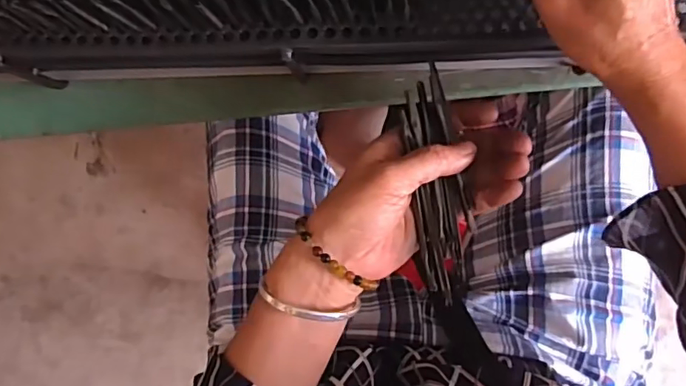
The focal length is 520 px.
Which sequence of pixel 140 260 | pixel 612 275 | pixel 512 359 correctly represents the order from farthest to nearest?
pixel 140 260, pixel 612 275, pixel 512 359

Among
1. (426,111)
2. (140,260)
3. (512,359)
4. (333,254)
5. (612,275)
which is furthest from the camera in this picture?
(140,260)

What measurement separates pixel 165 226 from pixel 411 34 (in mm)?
850

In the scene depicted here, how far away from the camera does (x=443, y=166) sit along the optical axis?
1.002 feet

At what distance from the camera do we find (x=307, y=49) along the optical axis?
360 millimetres

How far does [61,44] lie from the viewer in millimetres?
374

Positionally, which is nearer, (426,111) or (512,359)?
(426,111)

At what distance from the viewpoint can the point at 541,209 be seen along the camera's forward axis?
1.578 ft

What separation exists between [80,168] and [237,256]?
769 millimetres

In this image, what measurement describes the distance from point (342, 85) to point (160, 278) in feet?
2.642

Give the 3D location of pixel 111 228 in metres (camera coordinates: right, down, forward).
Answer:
(-0.493, 0.076, 1.113)

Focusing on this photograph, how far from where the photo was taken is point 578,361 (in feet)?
1.455

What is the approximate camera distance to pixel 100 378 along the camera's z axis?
1154 millimetres

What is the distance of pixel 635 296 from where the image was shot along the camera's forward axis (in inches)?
17.92

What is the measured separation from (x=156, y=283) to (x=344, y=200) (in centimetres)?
91.1

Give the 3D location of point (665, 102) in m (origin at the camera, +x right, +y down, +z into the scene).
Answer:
(0.164, -0.046, 0.265)

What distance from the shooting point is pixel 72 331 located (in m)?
1.145

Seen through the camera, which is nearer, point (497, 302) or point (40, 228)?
point (497, 302)

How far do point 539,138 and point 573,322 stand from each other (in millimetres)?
174

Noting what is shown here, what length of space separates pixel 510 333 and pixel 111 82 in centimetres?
40.5

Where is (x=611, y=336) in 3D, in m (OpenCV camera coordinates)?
(0.229, 0.122, 0.444)

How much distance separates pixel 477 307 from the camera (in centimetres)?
46.1

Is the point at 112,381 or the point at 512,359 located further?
the point at 112,381
